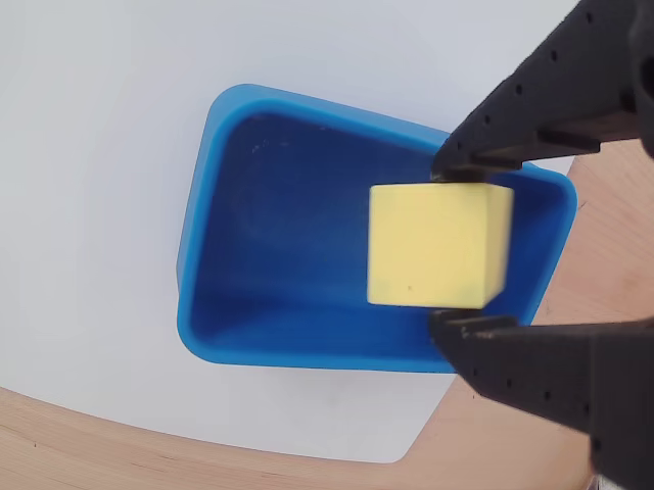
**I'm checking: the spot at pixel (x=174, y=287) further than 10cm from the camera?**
yes

